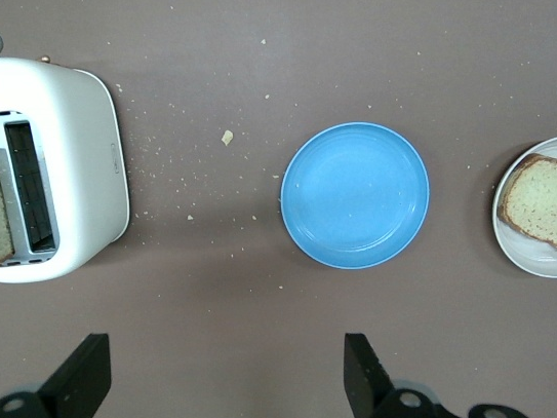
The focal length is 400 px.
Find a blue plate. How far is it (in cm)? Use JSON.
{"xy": [356, 191], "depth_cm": 54.7}
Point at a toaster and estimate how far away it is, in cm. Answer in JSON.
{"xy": [43, 114], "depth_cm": 37.2}
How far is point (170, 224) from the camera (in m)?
0.557
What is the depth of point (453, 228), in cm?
56.3
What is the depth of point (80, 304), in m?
0.577
